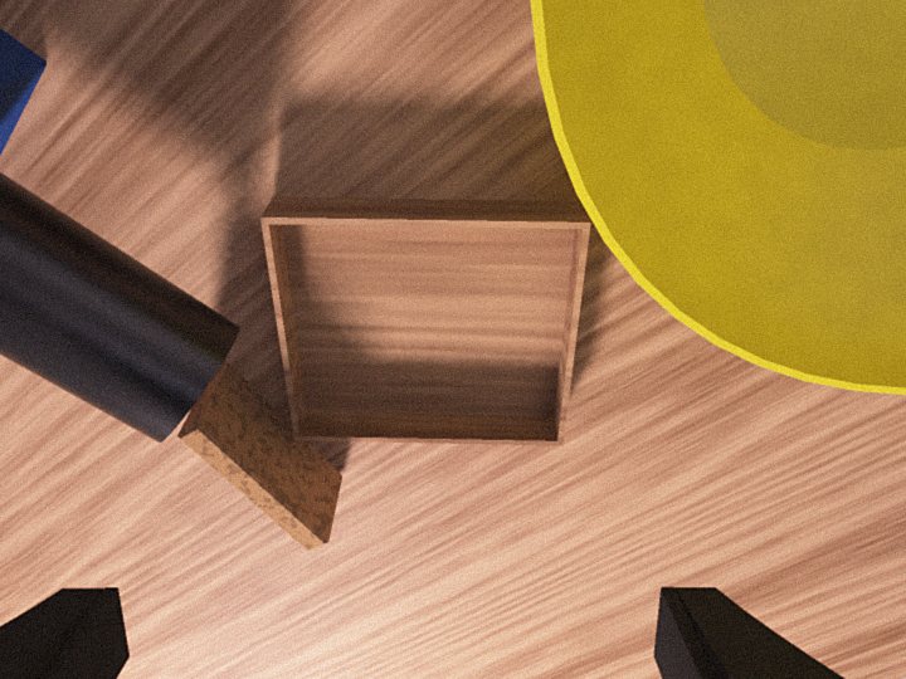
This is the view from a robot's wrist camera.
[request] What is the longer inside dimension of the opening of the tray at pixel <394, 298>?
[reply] 7.3 centimetres
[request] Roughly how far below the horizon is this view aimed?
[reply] 57 deg
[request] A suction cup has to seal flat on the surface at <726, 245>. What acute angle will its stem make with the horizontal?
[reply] 40 deg
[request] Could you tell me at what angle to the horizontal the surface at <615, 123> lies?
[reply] 53 deg
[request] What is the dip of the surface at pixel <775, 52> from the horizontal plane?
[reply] 0 deg
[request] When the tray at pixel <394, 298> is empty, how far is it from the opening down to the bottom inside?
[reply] 1.1 centimetres
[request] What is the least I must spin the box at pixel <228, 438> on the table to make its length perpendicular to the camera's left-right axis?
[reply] 35 deg
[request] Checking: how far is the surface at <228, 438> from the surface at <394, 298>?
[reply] 5.8 centimetres
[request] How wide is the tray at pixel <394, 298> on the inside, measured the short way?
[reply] 6.5 centimetres
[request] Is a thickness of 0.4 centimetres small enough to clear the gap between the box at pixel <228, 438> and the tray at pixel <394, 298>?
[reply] Yep
